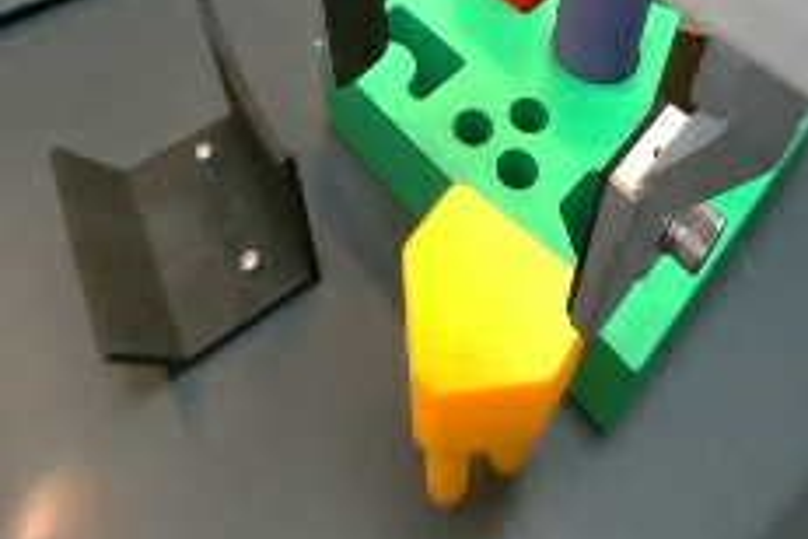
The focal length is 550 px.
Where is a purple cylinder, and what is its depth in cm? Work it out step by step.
Location: (603, 15)
Opposite edges: (559, 9), (641, 26)
Apparent size = √((641 − 559)² + (26 − 9)²) = 84 px
Actual size ≈ 4.4 cm
Depth = focal length × actual size / apparent size = 550 × 4.4 / 84 = 28.8 cm
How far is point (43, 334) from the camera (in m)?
0.29
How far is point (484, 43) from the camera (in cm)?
32.4
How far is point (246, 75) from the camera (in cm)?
38.6
